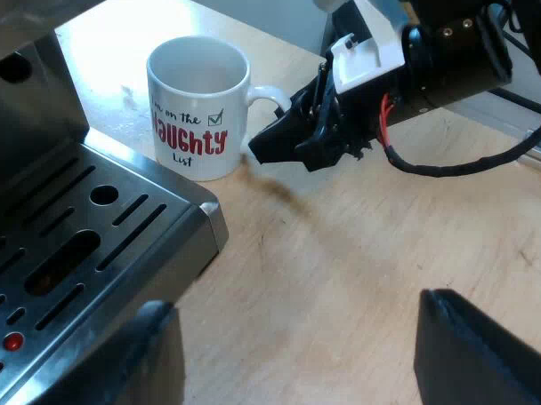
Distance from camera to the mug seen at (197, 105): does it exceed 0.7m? No
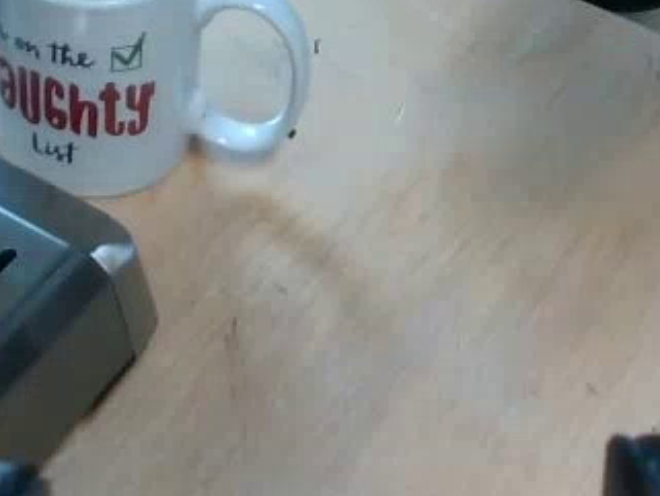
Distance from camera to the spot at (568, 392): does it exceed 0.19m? Yes
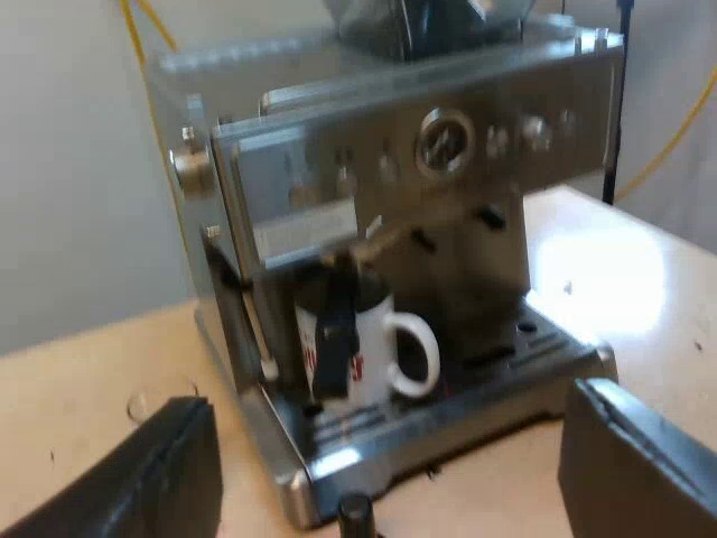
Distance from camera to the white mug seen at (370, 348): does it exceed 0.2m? Yes
